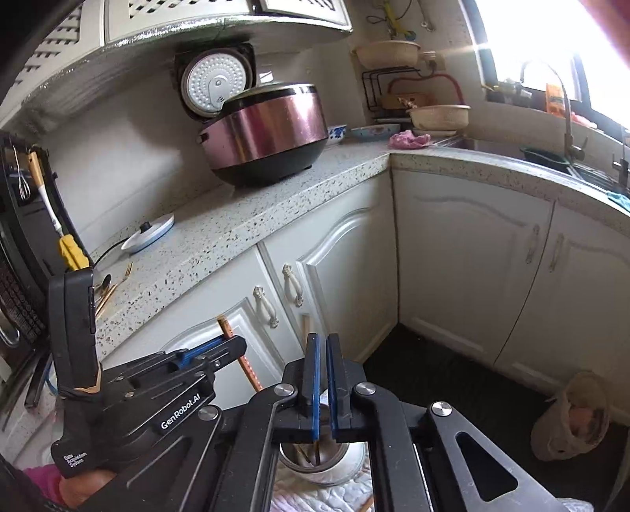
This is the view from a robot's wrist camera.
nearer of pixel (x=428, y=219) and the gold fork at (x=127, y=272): the gold fork at (x=127, y=272)
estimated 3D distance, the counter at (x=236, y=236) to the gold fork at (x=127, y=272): 22.5 cm
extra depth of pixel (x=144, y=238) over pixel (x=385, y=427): 35.9 cm
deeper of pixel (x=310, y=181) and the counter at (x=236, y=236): pixel (x=310, y=181)
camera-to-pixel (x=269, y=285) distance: 45.4 cm
